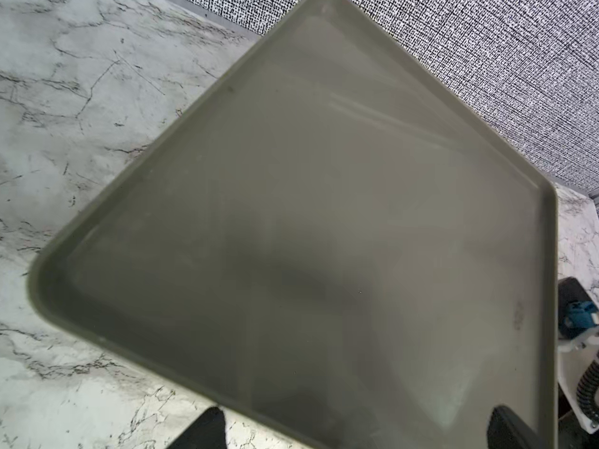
Which of the point at (27, 349) and the point at (81, 279) is the camera farther from? Use a full sentence.
Answer: Of the point at (27, 349) and the point at (81, 279), the camera is farther from the point at (27, 349).
Give the depth of the point at (276, 358) relative to the camera. Measure in inches. Use a full sentence.
Answer: The point at (276, 358) is at a depth of 4.4 inches.
depth check: the point at (386, 334) vs the point at (531, 70), which is farther
Use a full sentence.
Answer: Of the two, the point at (386, 334) and the point at (531, 70), the farther is the point at (531, 70).
So how far away from us is the point at (67, 380) in this picture? Measure in inches. Use a full sentence.
Answer: The point at (67, 380) sits 10.0 inches from the camera.
Would you say the point at (31, 215) lies more than 20 inches from where the camera is?
Answer: No
Please estimate how far the point at (31, 215) lies from the point at (81, 279). Measure in inches. Reply in plain English.
Answer: Straight-line distance, the point at (31, 215) to the point at (81, 279): 9.4 inches.
